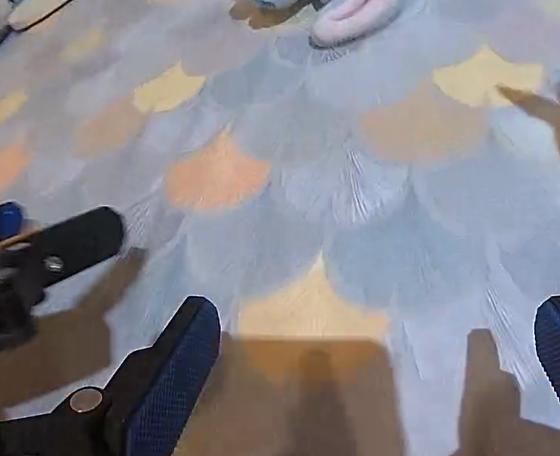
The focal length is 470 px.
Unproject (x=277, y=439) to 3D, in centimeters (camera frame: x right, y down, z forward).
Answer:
(-0.4, 7.3, 15.1)

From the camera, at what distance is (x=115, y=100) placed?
0.29 metres

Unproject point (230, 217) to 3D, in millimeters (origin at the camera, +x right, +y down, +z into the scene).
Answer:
(-22, -4, 208)

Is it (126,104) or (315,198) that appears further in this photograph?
(126,104)

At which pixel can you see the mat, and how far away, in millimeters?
[338,171], 202 millimeters

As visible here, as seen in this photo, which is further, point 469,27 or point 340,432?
point 469,27

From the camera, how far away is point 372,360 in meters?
0.15

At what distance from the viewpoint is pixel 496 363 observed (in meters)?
0.14

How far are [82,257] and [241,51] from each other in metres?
0.18

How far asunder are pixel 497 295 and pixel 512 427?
0.157 feet

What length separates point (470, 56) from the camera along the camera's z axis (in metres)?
0.21

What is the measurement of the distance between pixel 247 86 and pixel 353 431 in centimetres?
18.7

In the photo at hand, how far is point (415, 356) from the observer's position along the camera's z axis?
0.492 feet

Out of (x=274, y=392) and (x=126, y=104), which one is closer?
(x=274, y=392)

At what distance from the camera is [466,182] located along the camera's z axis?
177 mm

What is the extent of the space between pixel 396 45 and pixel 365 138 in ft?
0.23

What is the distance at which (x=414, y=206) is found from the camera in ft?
0.59

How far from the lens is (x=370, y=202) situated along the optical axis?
7.40 inches
